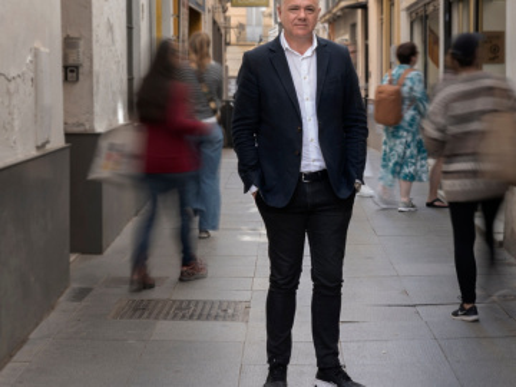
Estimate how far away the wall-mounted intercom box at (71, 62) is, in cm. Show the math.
Edge pixels: (72, 36), (72, 82)
Actual size ≈ 39.9 cm
Size in pixels = 82 − 36 = 46 px
Focal length ≈ 1040 px
Depth = focal length × actual size ÷ size in pixels = 1040 × 39.9 ÷ 46 = 902.1 cm
